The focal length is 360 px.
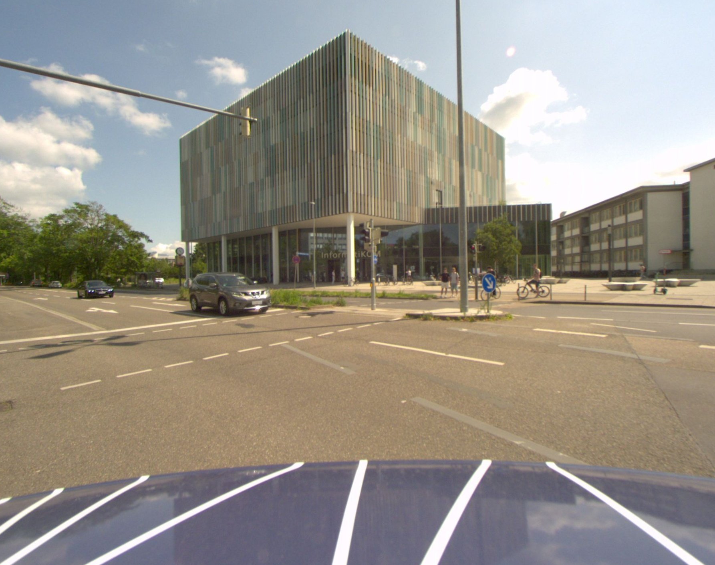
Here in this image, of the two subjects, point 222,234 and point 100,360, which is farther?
point 222,234

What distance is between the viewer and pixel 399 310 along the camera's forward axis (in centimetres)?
1592

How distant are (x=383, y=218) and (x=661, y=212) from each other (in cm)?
3417

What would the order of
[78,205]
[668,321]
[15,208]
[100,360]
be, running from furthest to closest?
[78,205] > [15,208] > [668,321] > [100,360]

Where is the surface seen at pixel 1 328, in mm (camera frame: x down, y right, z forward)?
(1591, -12321, 12874)

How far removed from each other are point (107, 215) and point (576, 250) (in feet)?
289

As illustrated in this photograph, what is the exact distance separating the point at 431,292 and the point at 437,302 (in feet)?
23.4

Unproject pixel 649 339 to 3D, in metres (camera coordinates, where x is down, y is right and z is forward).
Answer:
(1.24, 6.41, 7.91)

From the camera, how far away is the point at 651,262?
44453 millimetres

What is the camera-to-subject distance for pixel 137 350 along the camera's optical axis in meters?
8.80

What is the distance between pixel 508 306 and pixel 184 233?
66.4 metres

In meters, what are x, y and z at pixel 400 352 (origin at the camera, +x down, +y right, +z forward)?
(1.41, 0.88, 7.38)

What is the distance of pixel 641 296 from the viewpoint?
19470mm

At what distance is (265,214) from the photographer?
51.2 meters

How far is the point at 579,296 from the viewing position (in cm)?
2034

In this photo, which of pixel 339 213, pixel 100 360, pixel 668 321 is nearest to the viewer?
pixel 100 360

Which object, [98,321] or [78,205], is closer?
[98,321]

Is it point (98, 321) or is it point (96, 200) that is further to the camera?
point (96, 200)

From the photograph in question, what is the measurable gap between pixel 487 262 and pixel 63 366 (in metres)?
28.6

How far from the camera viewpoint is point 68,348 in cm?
924

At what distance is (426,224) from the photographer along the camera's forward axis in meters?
50.3

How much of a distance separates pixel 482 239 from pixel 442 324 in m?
21.1

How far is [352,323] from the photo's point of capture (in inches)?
454
